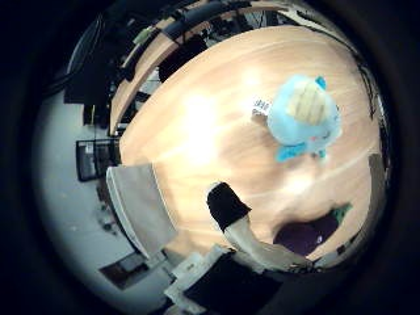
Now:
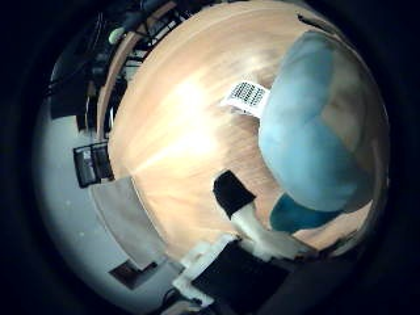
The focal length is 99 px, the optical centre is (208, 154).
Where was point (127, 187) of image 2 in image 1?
[148, 171]
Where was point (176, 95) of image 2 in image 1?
[216, 99]
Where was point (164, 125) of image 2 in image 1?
[204, 118]
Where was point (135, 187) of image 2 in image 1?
[155, 173]
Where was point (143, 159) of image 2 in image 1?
[175, 145]
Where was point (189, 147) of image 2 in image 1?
[224, 132]
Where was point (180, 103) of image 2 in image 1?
[219, 105]
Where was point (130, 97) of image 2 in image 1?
[164, 95]
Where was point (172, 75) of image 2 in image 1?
[212, 86]
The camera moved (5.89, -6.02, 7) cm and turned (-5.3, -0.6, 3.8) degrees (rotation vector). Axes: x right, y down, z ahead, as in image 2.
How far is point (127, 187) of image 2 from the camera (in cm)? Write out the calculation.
Match in image 1: (148, 171)
Lens distortion: too large to triangulate
Estimated depth ≈ 26.2 cm
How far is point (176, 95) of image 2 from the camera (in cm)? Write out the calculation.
Match in image 1: (216, 99)
Lens distortion: too large to triangulate
Estimated depth ≈ 13.0 cm
